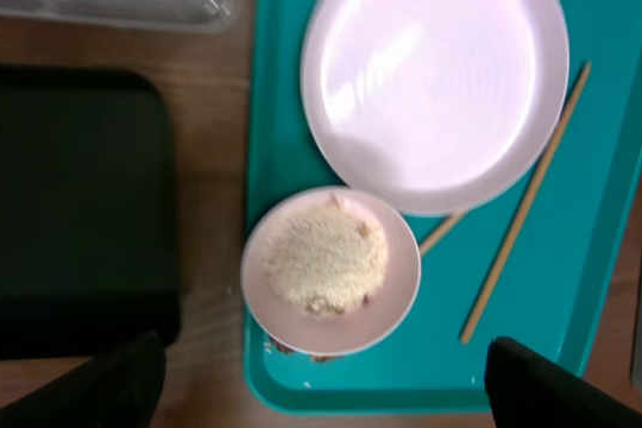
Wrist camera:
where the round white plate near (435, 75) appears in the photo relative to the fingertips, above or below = above
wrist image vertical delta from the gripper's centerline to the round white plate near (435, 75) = 40 millimetres up
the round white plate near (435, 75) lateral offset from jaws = 78 millimetres right
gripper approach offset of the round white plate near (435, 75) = 221 millimetres
